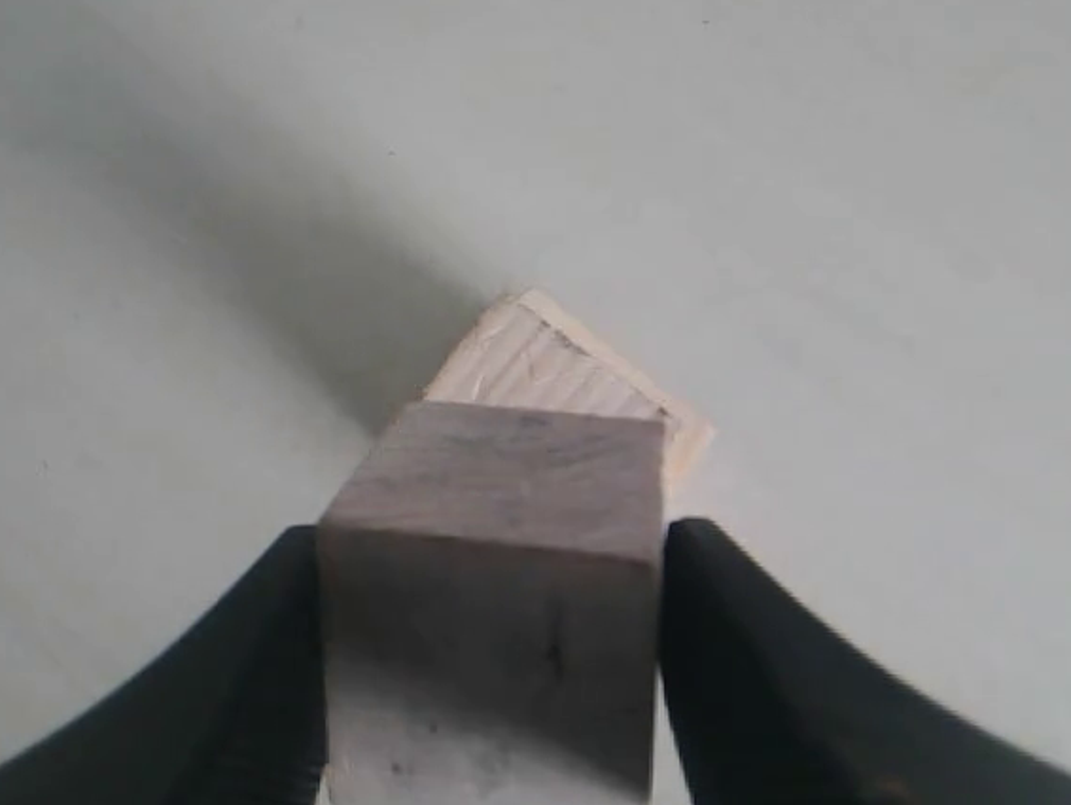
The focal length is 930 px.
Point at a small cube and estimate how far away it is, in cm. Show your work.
Location: (494, 633)
Endpoints: (320, 610), (657, 610)
Size in pixels = 657 - 320 = 337 px
Real size ≈ 3.7 cm
Depth = focal length × real size / size in pixels = 930 × 3.7 / 337 = 10.2 cm
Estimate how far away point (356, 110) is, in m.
0.418
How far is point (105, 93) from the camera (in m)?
0.426
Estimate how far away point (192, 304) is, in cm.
40.5
